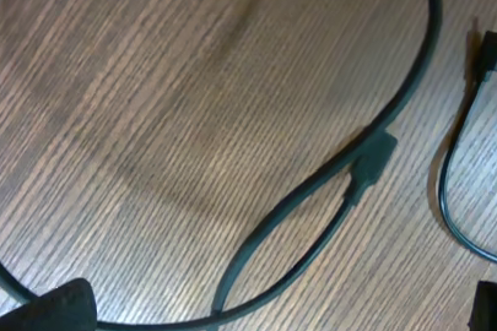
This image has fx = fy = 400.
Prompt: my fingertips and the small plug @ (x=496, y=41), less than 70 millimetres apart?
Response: No

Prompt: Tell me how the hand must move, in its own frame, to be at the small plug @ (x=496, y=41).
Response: Right by 88 millimetres, up by 45 millimetres and forward by 104 millimetres

